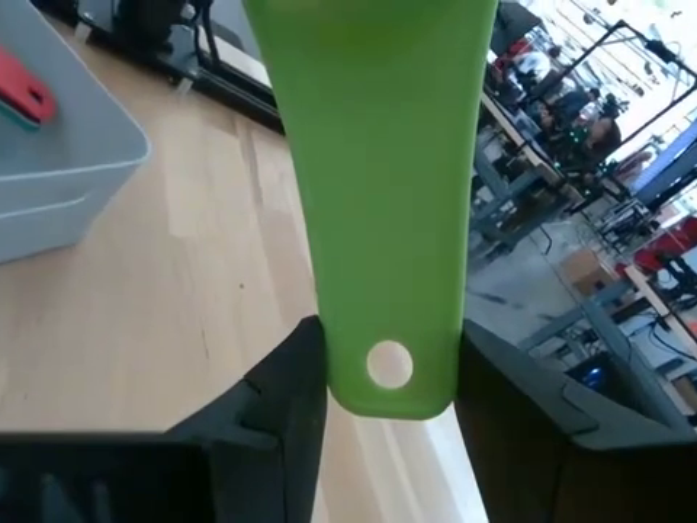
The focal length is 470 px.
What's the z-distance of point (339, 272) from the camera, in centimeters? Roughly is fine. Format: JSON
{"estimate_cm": 9}
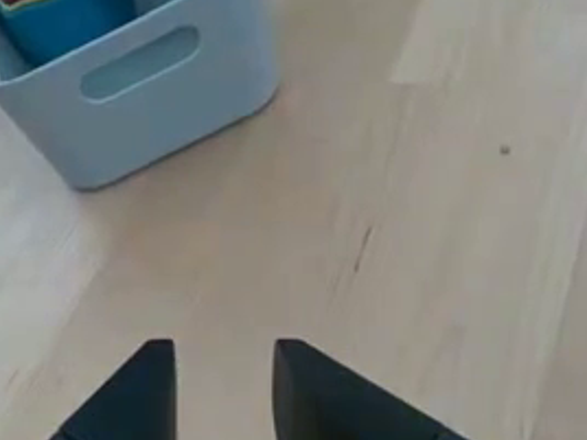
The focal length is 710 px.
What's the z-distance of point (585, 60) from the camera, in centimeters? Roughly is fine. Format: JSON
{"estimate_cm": 34}
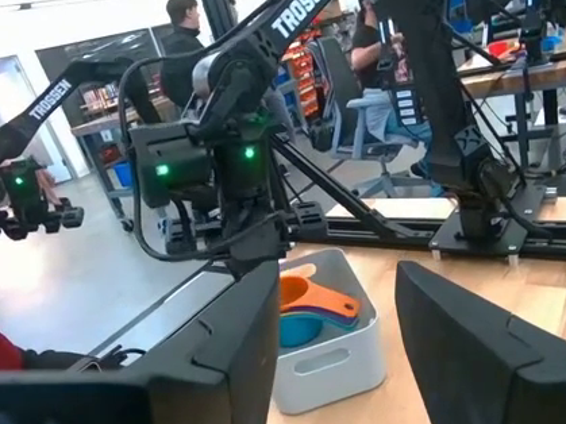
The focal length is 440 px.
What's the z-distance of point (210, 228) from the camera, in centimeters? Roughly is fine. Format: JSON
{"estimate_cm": 45}
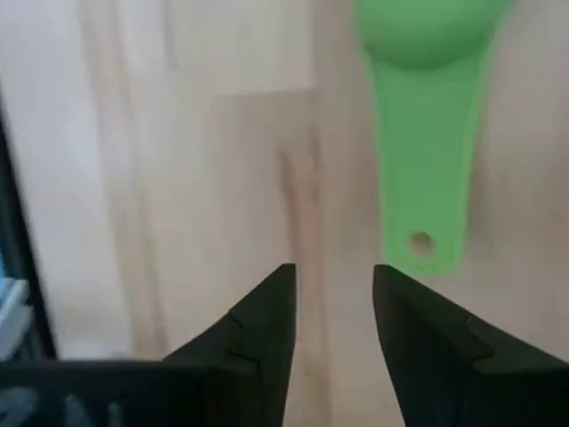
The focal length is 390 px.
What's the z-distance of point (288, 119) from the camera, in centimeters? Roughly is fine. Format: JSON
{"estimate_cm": 16}
